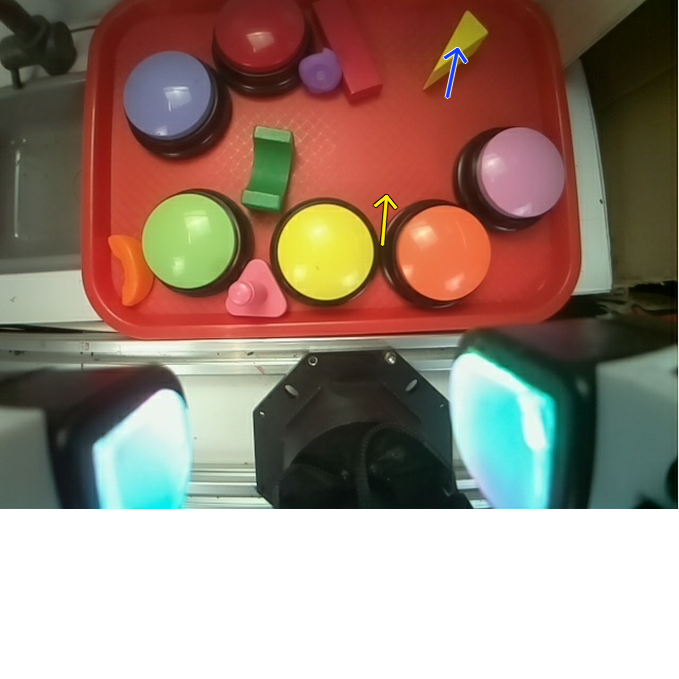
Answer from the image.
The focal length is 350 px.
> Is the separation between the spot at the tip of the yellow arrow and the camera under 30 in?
Yes.
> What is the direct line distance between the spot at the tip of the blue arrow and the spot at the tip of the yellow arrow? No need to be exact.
I get 5 in.
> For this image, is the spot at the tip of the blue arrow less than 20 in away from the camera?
Yes.
